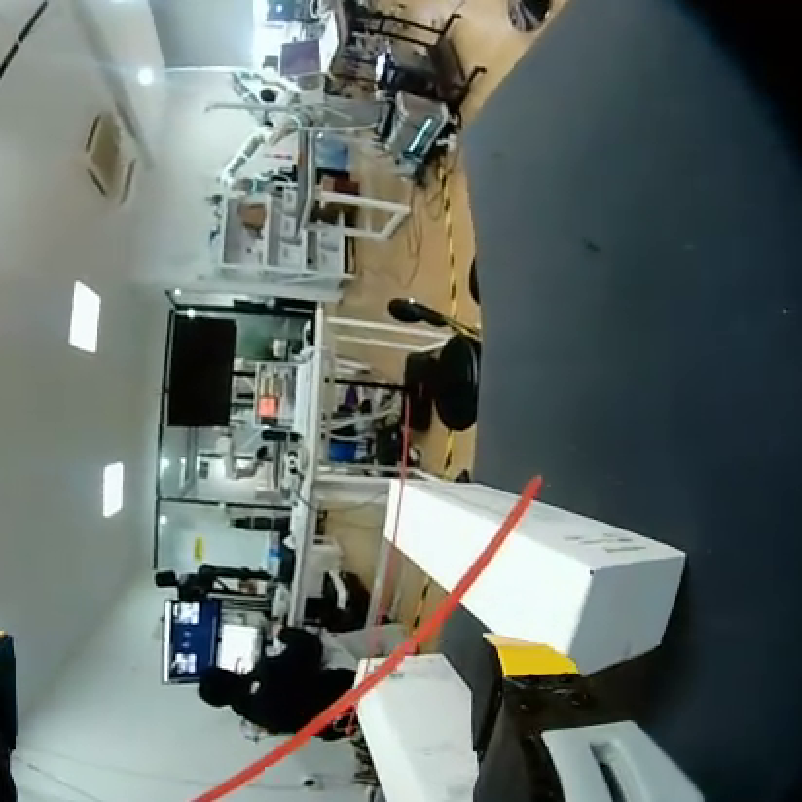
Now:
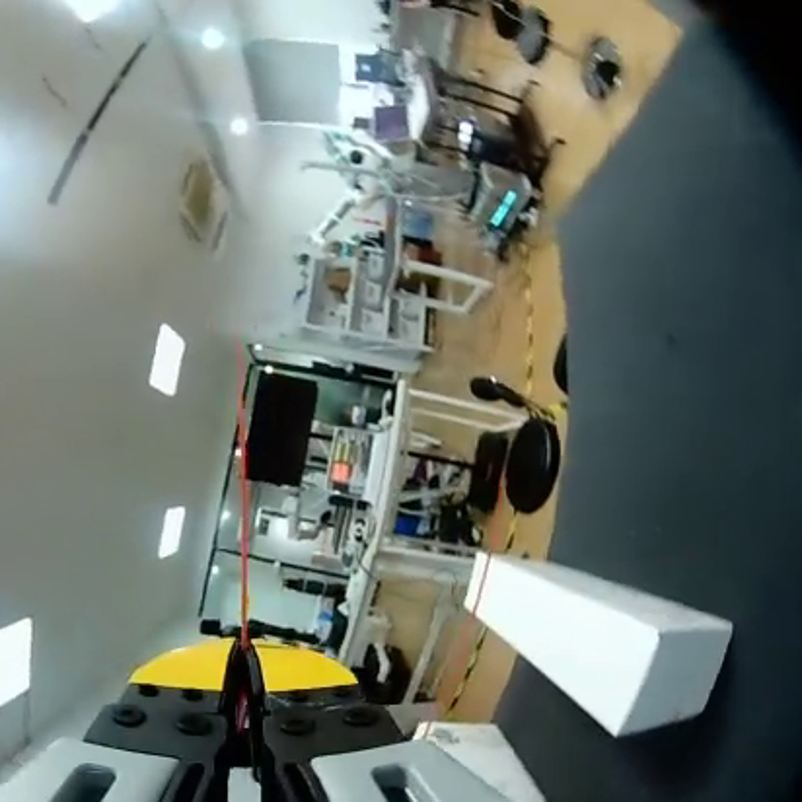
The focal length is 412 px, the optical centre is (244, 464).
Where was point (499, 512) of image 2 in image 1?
[434, 431]
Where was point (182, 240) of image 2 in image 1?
[89, 195]
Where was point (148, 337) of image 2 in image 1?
[64, 298]
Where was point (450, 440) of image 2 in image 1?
[378, 364]
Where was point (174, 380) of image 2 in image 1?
[94, 337]
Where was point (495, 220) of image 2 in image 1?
[411, 147]
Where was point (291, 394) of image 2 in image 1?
[210, 335]
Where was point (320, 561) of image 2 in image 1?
[264, 496]
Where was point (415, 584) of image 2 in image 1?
[360, 510]
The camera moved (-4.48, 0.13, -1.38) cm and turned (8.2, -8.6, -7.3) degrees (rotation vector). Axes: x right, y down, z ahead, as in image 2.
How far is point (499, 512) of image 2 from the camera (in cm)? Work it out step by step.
Same point in image 1: (434, 431)
Lens distortion: too large to triangulate
Depth ≈ 193.6 cm
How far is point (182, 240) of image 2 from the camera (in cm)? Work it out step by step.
Same point in image 1: (89, 195)
Lens distortion: too large to triangulate
Depth ≈ 340.1 cm
